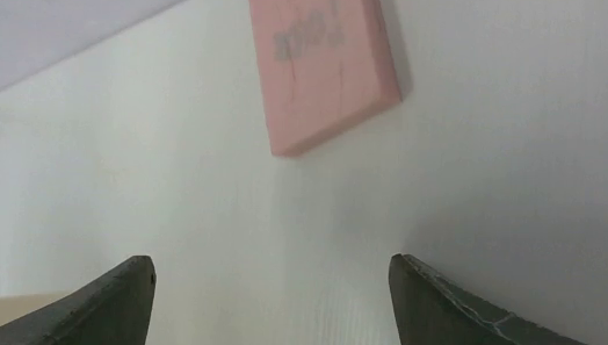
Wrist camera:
Input: Please tell me the depth of pixel <324, 102> as seen from the camera. No need to be exact. Reply in plain English.
Output: The photo places pixel <324, 102> at a depth of 172 mm.
Input: In this picture, how far from the camera is pixel <107, 321>? No need to be exact. Reply in plain English.
Output: The estimated depth of pixel <107, 321> from the camera is 104 mm.
Input: Which has more distance from the camera: pixel <208, 257> or pixel <537, 63>? Reply in plain English.
Output: Depth comparison of pixel <537, 63> and pixel <208, 257>: the farther is pixel <208, 257>.
